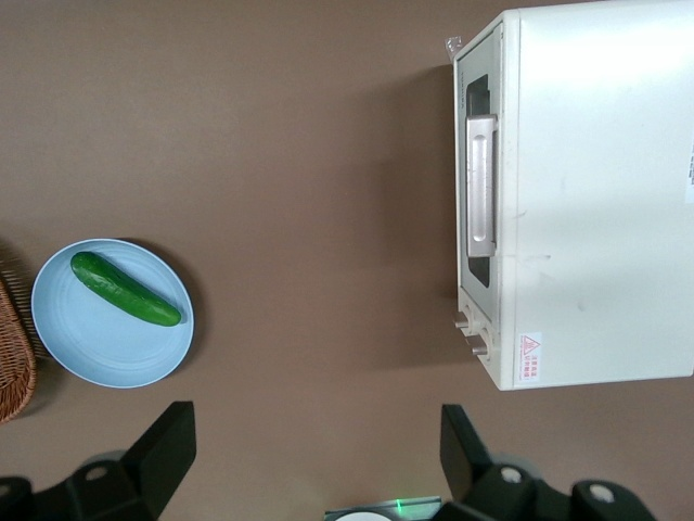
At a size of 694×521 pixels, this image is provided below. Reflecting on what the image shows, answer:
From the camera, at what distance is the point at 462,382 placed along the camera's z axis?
0.662 meters

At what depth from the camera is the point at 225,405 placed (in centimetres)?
65.9

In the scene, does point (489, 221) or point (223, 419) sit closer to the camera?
point (489, 221)

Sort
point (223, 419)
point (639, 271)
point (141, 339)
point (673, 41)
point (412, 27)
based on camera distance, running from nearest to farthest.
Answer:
1. point (673, 41)
2. point (639, 271)
3. point (412, 27)
4. point (141, 339)
5. point (223, 419)

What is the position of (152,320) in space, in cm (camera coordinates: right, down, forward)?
(-27.9, 8.3, 58.1)

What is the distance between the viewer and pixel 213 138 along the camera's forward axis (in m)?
0.556

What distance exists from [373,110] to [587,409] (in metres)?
0.585

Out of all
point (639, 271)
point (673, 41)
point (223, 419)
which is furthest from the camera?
point (223, 419)

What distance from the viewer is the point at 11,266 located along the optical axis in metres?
0.589

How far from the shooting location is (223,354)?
0.636m

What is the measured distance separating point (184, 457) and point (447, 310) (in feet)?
1.759

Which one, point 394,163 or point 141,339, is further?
point 141,339

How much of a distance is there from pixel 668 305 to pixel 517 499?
0.429m

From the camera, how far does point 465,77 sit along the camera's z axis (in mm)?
482

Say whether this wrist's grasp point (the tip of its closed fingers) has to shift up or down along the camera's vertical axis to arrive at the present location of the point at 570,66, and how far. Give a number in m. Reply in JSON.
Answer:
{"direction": "up", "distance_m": 0.218}

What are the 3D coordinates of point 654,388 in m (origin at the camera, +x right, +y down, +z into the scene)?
(0.493, 0.207, 0.675)

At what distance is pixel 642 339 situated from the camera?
0.420 m

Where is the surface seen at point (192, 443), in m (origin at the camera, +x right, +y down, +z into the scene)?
(-0.052, 0.059, 0.135)

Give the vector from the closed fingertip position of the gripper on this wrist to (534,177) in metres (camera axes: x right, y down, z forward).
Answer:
(0.174, -0.129, 0.221)

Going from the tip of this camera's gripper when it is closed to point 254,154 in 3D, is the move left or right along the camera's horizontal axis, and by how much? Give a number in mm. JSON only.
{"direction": "left", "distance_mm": 122}

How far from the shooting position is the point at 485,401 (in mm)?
671

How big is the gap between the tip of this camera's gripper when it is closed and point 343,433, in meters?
0.572

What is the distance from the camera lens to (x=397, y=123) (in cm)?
56.0

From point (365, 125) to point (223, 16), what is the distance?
222mm

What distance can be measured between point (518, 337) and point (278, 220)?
34.6cm

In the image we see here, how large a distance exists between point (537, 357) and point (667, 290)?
0.463 ft

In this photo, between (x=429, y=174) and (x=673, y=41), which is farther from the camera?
(x=429, y=174)
